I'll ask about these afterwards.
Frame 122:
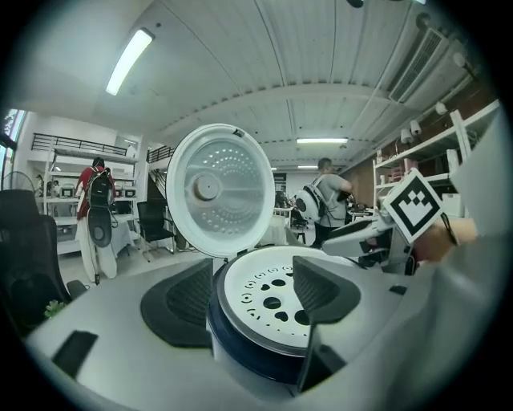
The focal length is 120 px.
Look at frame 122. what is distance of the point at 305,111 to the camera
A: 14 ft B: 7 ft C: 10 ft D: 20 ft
B

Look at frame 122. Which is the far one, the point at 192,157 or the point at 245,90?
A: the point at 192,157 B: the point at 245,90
B

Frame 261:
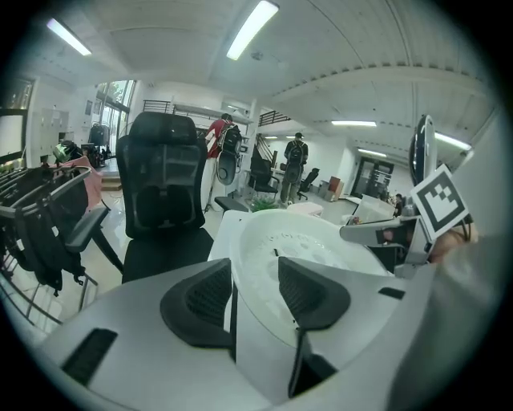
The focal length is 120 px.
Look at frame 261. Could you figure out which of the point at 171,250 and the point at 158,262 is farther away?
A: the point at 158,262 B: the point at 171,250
B

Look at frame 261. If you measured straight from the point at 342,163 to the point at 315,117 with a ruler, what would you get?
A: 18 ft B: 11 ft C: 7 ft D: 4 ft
C

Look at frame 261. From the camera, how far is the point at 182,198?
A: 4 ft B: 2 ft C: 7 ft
B

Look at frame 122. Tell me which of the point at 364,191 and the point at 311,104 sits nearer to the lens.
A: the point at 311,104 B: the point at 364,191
A

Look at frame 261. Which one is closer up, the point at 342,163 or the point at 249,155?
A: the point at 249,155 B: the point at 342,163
A

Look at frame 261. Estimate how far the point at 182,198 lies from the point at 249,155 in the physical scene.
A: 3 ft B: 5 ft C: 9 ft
C

